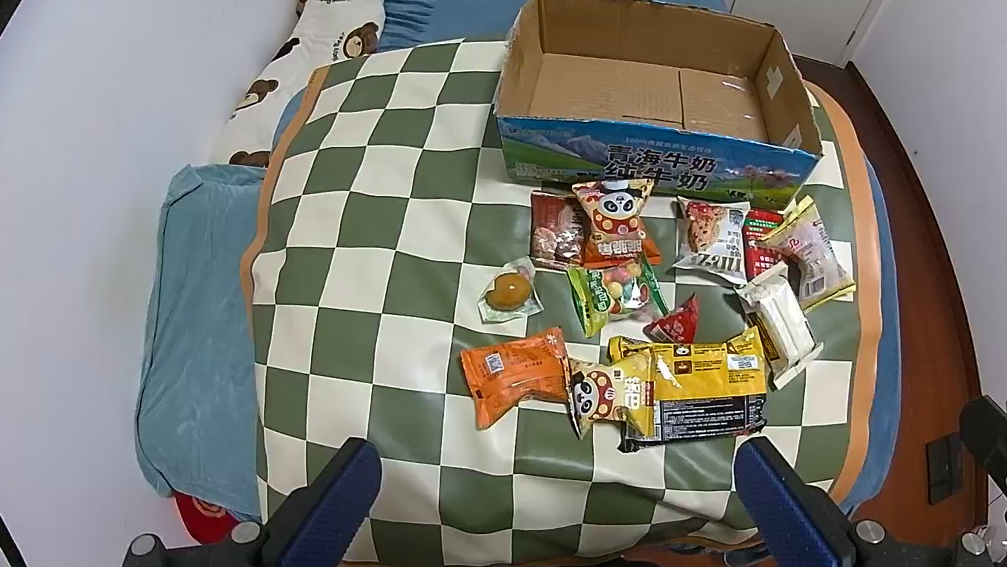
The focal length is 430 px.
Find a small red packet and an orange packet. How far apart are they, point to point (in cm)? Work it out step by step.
Small red packet: at (676, 327), depth ≈ 40.0 cm
Orange packet: at (505, 374), depth ≈ 38.6 cm
Difference across the image ≈ 16.8 cm
Depth difference = 40.0 - 38.6 = 1.4 cm
Straight-line distance = sqrt(difference across the image^2 + depth difference^2) = sqrt(16.8^2 + 1.4^2) = 16.9 cm
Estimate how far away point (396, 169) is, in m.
0.446
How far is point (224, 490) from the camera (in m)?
0.538
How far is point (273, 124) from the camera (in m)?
0.863
